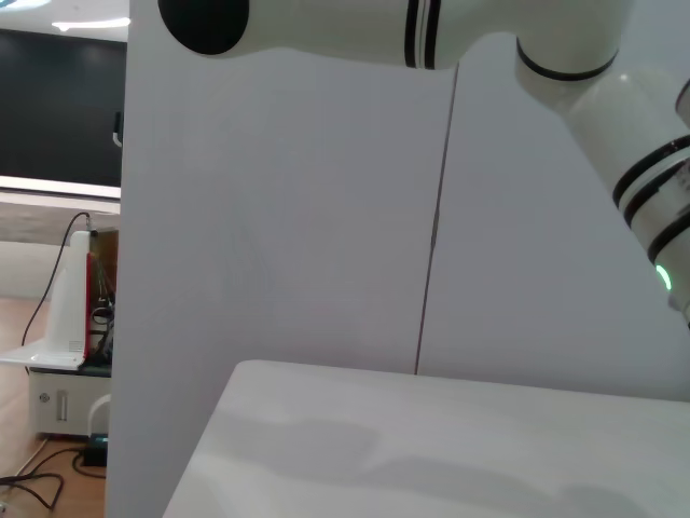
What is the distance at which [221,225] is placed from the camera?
735mm

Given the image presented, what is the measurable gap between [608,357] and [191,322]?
48.8 centimetres

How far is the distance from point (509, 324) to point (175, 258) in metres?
0.391

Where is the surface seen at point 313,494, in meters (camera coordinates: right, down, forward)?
(-0.026, 0.156, 0.439)

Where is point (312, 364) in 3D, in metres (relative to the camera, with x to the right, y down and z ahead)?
(-0.047, 0.120, 0.758)

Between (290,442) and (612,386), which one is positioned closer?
(290,442)

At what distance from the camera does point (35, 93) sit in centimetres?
432.3

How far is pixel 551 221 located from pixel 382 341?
237mm

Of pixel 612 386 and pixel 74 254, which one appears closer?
pixel 612 386

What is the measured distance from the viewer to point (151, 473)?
0.781 metres

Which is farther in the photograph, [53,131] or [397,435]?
[53,131]

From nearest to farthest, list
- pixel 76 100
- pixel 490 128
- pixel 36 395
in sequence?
pixel 490 128 < pixel 36 395 < pixel 76 100

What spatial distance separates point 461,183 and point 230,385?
0.334 metres

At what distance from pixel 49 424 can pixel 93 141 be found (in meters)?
2.923

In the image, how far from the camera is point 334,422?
1.847ft

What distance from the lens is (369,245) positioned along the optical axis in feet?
2.445

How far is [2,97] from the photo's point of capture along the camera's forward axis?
4319mm

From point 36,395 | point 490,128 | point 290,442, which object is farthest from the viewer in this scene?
point 36,395

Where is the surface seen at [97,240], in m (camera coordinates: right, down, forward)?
(-0.742, -0.061, 1.916)

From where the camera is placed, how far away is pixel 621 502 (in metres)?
0.484

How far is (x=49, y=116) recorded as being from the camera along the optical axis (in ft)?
14.266

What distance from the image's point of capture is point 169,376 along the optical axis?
763 mm

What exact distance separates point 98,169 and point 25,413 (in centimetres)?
274.7
